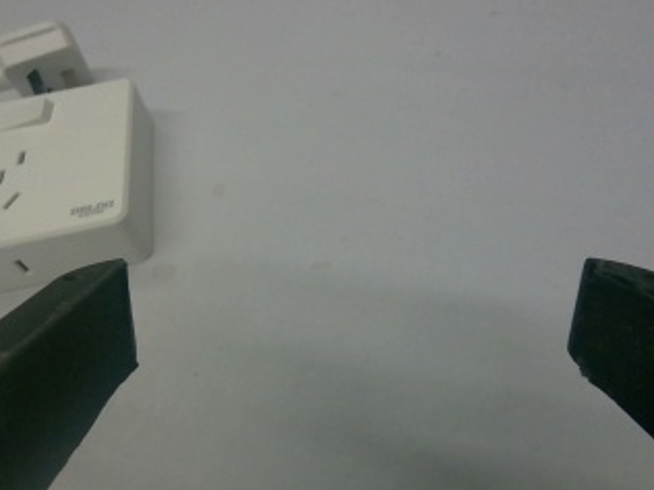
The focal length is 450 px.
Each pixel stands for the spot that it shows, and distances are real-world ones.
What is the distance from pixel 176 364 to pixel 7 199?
8.9 cm

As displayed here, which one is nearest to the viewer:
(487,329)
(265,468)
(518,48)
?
(265,468)

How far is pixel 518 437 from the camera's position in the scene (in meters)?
0.13

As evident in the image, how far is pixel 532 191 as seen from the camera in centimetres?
18.1

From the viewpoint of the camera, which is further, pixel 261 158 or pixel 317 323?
pixel 261 158

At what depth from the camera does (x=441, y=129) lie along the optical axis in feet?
0.67

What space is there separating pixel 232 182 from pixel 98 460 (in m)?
0.11

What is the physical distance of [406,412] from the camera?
13.4cm

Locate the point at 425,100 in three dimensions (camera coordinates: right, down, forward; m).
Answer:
(0.047, -0.069, 0.217)

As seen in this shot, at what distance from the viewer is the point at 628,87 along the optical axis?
0.705 feet

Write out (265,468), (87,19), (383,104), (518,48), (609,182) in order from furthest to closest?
(87,19)
(518,48)
(383,104)
(609,182)
(265,468)

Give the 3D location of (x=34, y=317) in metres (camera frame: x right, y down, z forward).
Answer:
(-0.044, 0.011, 0.066)

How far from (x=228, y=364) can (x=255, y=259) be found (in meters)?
0.04

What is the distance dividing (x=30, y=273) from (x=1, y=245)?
1.6cm

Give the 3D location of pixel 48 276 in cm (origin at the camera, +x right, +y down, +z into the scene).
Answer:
(-10.4, 1.2, 16.2)

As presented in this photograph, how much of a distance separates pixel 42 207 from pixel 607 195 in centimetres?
21.2

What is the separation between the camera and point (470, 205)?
179 millimetres

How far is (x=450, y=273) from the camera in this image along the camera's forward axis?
161mm

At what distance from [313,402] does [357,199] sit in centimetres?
8.2

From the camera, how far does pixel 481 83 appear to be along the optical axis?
222 mm

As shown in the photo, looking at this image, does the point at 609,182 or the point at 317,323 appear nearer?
the point at 317,323

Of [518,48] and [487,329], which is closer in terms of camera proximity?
[487,329]

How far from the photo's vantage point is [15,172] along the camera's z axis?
0.17 m
